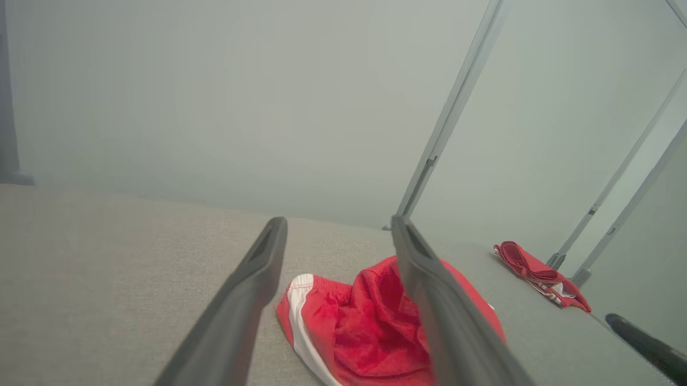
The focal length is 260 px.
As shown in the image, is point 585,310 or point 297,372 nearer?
point 297,372

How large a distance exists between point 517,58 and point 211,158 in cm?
87.9

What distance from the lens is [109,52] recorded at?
1.560 ft

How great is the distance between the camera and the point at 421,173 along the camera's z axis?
836 millimetres

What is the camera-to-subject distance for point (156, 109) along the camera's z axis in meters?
0.54

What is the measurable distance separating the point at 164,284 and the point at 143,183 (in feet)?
1.61

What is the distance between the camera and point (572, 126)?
915 mm

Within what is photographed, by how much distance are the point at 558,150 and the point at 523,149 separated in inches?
7.11

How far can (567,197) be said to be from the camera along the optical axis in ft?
3.58

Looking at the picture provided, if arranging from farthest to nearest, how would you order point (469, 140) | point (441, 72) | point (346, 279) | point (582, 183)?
point (582, 183) > point (469, 140) > point (441, 72) > point (346, 279)

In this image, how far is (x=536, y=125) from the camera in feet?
2.85

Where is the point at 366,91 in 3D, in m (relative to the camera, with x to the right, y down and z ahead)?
(0.058, -0.289, 0.663)

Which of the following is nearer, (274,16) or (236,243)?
(236,243)

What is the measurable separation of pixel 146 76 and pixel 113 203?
0.33 m

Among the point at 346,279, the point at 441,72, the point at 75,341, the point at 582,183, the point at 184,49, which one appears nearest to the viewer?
the point at 75,341

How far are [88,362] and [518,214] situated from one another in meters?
1.25

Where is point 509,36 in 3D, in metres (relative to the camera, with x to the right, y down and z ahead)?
(0.459, -0.470, 0.704)

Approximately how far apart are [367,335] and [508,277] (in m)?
0.42

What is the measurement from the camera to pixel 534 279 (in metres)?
0.50

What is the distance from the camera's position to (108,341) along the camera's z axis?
0.581 feet

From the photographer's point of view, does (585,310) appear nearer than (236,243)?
No

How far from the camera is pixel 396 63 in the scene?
654mm

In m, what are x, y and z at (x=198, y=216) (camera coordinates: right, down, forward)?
(-0.199, 0.014, 0.361)
